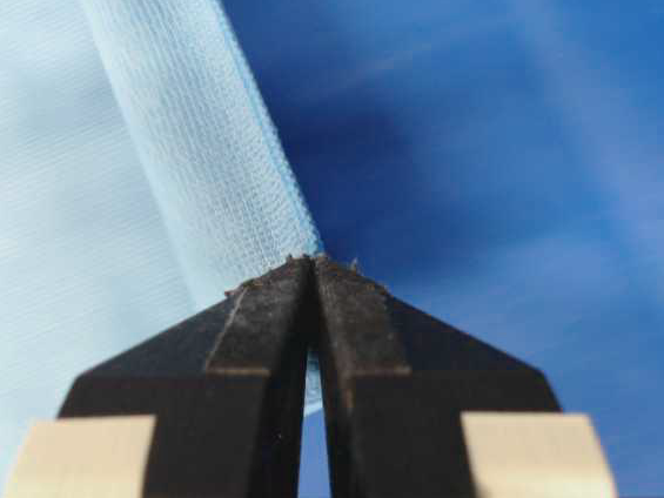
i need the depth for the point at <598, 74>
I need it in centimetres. The point at <598, 74> sits about 21.7 cm away.
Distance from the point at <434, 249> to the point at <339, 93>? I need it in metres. About 0.052 m.
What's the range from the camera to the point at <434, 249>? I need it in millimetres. About 213 mm from the camera.
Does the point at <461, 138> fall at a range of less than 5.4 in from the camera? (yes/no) No.
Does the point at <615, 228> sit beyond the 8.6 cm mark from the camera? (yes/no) Yes.
